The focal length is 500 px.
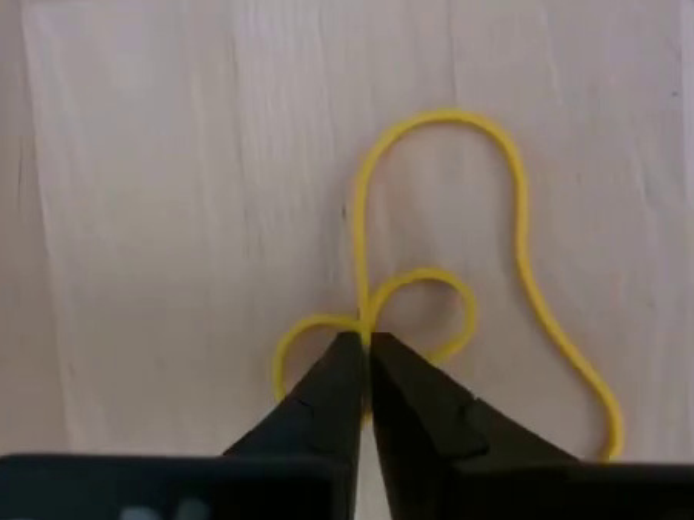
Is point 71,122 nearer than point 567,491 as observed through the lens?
No

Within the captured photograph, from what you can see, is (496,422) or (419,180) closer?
(496,422)

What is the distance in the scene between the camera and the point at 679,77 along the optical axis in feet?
0.332

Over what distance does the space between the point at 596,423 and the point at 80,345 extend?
0.368 ft

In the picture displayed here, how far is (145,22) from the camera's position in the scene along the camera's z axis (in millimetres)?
104

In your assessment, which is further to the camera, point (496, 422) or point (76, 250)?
point (76, 250)

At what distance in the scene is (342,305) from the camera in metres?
0.105

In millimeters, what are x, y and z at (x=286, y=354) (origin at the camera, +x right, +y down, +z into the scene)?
(-13, 20, 106)

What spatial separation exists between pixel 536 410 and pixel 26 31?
13.6 centimetres

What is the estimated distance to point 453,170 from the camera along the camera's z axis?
10.3 centimetres

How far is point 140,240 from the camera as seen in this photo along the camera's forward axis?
0.348ft

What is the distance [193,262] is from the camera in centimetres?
10.6

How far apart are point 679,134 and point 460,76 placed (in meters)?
0.044

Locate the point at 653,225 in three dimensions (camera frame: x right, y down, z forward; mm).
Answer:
(61, -7, 103)

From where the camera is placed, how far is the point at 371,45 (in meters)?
0.103

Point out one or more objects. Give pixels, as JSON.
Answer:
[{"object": "yellow rubber band", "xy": [434, 274]}]

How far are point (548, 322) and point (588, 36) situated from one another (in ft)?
0.188

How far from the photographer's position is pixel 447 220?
0.341 ft
